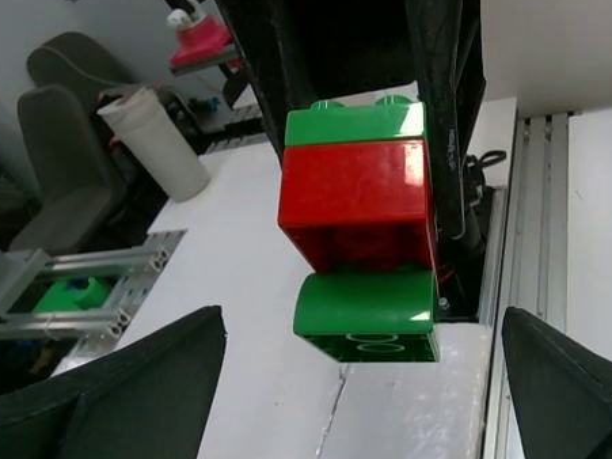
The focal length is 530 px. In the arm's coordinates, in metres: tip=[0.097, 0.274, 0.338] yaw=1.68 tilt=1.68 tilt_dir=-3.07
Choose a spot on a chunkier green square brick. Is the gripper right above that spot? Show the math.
Chunkier green square brick: at (362, 318)
Spot straight below the gripper: (361, 318)
Gap right in the picture ≈ 0.008 m
Gap up in the picture ≈ -0.018 m
Picture right, in the arm's axes = (cos(yaw), sin(yaw)) = (cos(1.68), sin(1.68)) = (-0.109, 0.994)
Picture up, in the arm's axes = (-sin(yaw), cos(yaw)) = (-0.994, -0.109)
Move = gap right * picture right + gap up * picture up = 0.008 * (-0.109, 0.994) + (-0.018) * (-0.994, -0.109) = (0.017, 0.010) m
Target = tip + move = (0.097, 0.274) + (0.017, 0.010) = (0.114, 0.284) m
Distance to move = sqrt(0.017^2 + 0.010^2) = 0.01972 m
Lined up (within 0.02 m)? 0.01972 < 0.02, so yes
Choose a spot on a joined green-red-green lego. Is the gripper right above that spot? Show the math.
Joined green-red-green lego: at (395, 117)
Spot straight below the gripper: (361, 318)
Gap right in the picture ≈ 0.026 m
Gap up in the picture ≈ 0.010 m
Picture right, in the arm's axes = (cos(yaw), sin(yaw)) = (cos(1.68), sin(1.68)) = (-0.109, 0.994)
Picture up, in the arm's axes = (-sin(yaw), cos(yaw)) = (-0.994, -0.109)
Move = gap right * picture right + gap up * picture up = 0.026 * (-0.109, 0.994) + 0.010 * (-0.994, -0.109) = (-0.013, 0.025) m
Target = tip + move = (0.097, 0.274) + (-0.013, 0.025) = (0.084, 0.299) m
Distance to move = sqrt((-0.013)^2 + 0.025^2) = 0.028 m
Lined up (within 0.02 m)? 0.028 >= 0.02, so no
